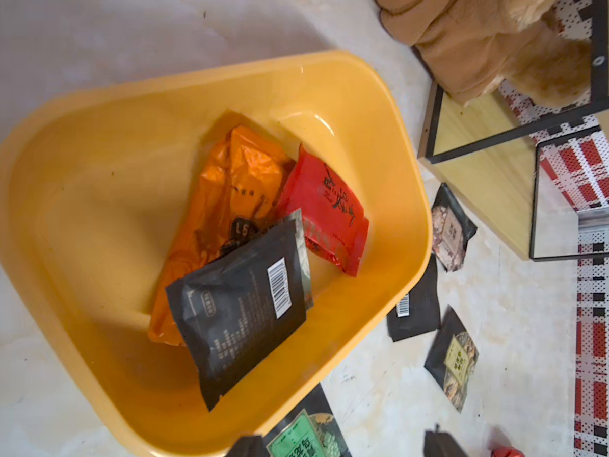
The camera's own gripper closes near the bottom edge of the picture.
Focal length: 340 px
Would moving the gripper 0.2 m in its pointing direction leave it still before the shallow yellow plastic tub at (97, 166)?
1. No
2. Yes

1.

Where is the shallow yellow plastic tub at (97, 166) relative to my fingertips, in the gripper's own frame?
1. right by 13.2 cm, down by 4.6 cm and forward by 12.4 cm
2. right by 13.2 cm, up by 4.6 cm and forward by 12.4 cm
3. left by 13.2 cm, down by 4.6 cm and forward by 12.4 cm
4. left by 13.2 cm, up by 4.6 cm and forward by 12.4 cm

4.

